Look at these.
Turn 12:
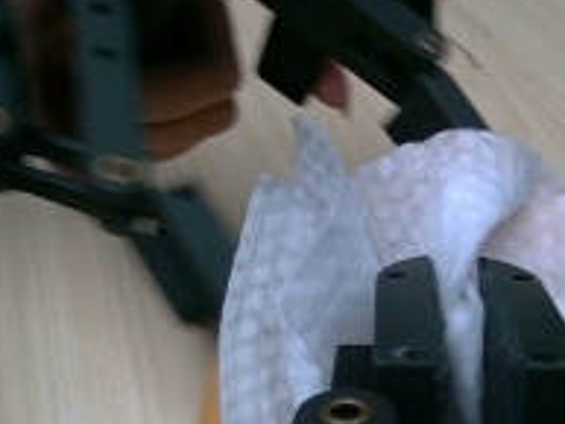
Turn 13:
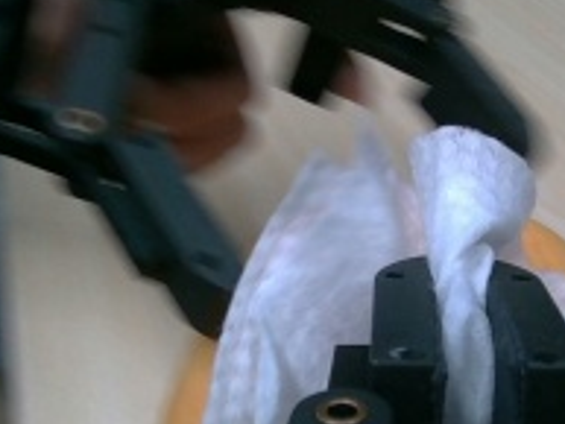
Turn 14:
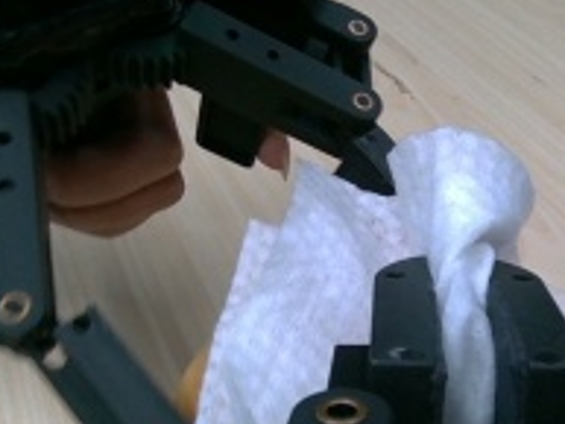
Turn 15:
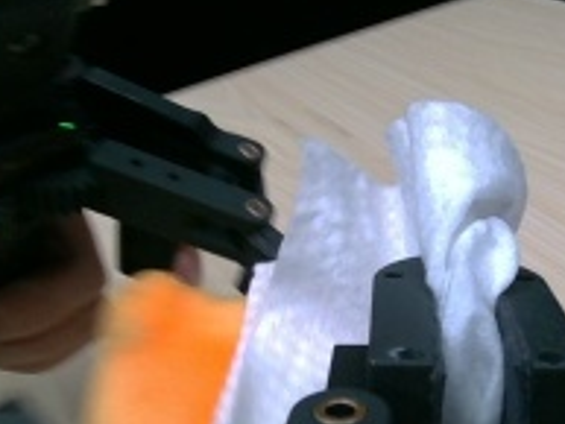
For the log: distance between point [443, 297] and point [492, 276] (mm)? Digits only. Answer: 8
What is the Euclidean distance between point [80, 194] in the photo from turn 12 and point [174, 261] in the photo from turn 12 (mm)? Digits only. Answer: 20
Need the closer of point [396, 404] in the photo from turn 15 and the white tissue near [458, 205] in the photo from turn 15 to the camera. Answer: point [396, 404] in the photo from turn 15
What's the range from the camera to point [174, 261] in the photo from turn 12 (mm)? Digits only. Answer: 120
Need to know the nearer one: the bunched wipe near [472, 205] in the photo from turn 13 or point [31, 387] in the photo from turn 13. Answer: bunched wipe near [472, 205] in the photo from turn 13
